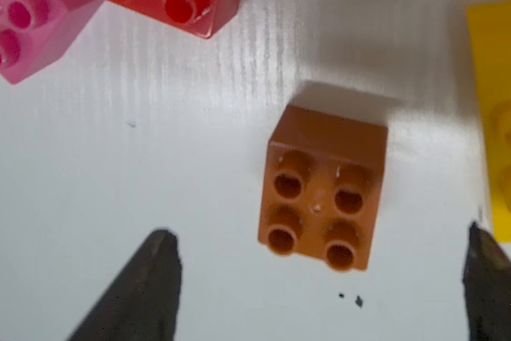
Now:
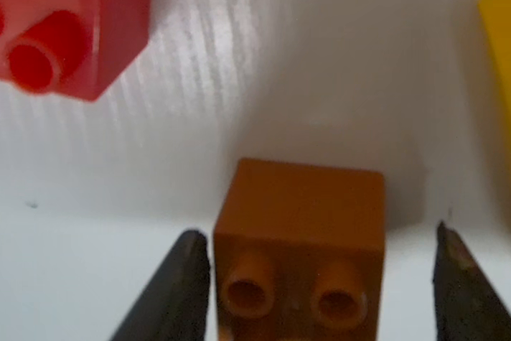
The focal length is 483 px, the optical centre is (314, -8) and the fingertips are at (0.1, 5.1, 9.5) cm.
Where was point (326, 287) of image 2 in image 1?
[341, 187]
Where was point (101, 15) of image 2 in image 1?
out of view
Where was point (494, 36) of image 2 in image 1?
[472, 32]
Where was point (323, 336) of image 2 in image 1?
[335, 224]
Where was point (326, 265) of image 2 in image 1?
[343, 172]
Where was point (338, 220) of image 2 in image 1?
[354, 146]
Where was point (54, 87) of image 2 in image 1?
[187, 25]
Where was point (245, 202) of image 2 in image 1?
[293, 122]
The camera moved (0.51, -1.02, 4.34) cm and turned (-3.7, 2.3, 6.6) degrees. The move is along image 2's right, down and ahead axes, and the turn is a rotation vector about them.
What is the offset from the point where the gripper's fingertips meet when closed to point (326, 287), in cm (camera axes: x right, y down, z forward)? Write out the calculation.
Match in image 1: (341, 187)
Lens distortion: small
Without the rotation = (341, 187) rotated by (3.7, -2.3, -6.6) degrees = (341, 148)
Parallax in y = 148 - 287 = -139 px
Pixels from centre = 148 - (-8) = 156 px
Depth = (focal length · move down - pixels from centre · move ahead) / parallax = (483 · (-1.02) - 156 · 4.34) / (-139) = (-492.66 - 677.04) / (-139) = -1169.7 / (-139) = 8.4 cm
Right of the camera ≈ 0.2 cm
Down from the camera ≈ 4.8 cm
From the fingertips = (right, down, depth) - fingertips = (0.2, 4.8, 8.4) - (0.1, 5.1, 9.5) = (0.1, -0.3, -1.1) cm
Would closing now pinch that exact spot? yes
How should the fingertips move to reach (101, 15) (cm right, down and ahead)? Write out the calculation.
Match in image 1: out of view, so can't triangulate
Estimated depth ≈ 7.8 cm
Right of the camera = (x - centre x) · depth / focal length = (101 - 314) · 7.8 / 483 = -3.4 cm
Down from the camera = (y - centre y) · depth / focal length = (15 - (-8)) · 7.8 / 483 = 0.4 cm
From the fingertips = (right, down, depth) - fingertips = (-3.4, 0.4, 7.8) - (0.1, 5.1, 9.5) = (-3.5, -4.7, -1.7) cm
Would closing now pinch that exact spot? no
